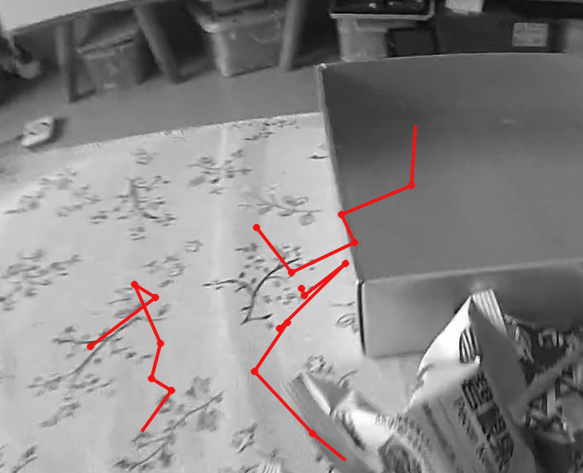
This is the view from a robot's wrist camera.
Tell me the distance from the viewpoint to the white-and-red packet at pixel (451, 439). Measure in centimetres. It's about 16.5cm away.
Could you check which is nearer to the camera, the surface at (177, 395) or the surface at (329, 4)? It's the surface at (177, 395).
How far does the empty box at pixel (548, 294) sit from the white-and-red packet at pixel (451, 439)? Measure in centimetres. Estimated: 9.3cm.
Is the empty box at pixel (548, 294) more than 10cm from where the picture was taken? yes
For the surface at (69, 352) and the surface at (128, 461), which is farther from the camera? The surface at (69, 352) is more distant.
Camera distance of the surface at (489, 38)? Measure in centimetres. Roughly 108.4cm from the viewpoint.
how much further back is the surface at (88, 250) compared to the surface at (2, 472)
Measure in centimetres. Just about 10.1cm.
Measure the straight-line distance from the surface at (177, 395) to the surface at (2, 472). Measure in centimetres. It comes to 8.8cm.
